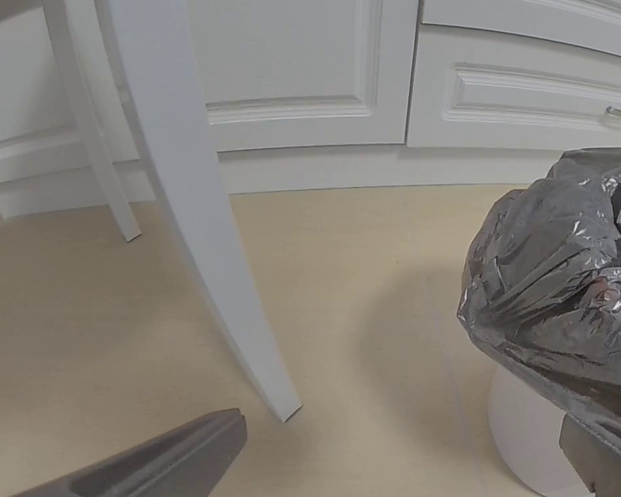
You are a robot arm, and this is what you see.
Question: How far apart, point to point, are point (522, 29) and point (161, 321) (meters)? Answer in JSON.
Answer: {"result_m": 0.585}

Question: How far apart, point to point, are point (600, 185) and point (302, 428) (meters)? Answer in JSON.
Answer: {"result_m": 0.313}

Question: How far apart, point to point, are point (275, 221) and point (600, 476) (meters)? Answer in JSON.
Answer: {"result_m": 0.493}

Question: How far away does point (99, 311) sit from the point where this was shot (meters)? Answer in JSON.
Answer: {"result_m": 0.436}

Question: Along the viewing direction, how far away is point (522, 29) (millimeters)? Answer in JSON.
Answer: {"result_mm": 340}

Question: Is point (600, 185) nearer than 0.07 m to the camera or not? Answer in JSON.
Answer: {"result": false}

